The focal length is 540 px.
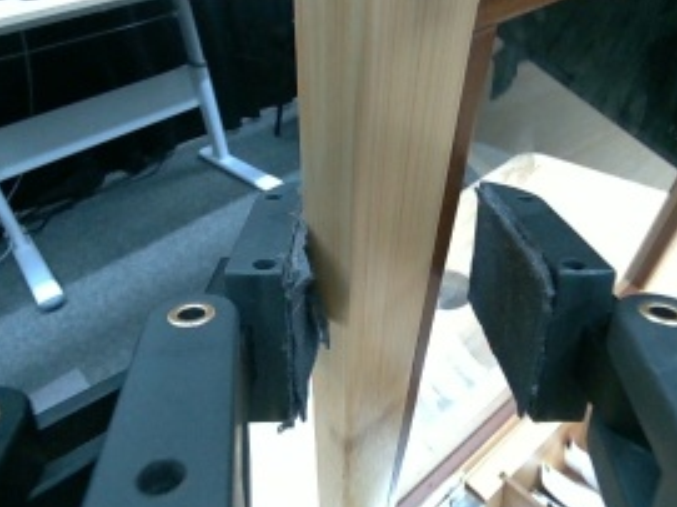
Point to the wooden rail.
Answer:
(378, 243)

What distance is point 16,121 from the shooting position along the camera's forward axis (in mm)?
1745

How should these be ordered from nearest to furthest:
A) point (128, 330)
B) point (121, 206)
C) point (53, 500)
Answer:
point (53, 500), point (128, 330), point (121, 206)

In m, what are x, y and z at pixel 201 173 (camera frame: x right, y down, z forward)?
(-0.524, -0.308, 2.095)

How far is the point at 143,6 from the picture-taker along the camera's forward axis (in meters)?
1.798

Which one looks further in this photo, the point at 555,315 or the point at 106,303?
the point at 106,303

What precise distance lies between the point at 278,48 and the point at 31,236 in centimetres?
118.3

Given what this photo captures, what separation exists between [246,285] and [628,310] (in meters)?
0.055

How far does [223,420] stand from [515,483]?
0.203 metres

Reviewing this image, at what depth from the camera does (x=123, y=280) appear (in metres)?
1.606

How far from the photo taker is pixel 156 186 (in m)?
2.048

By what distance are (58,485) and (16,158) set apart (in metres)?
1.889

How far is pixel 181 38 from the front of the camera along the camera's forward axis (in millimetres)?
1928

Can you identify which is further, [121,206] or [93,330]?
[121,206]

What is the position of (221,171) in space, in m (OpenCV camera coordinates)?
(-0.447, -0.317, 2.089)

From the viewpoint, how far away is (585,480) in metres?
0.256

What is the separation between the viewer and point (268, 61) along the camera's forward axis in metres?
2.260

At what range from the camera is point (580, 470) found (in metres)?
0.258
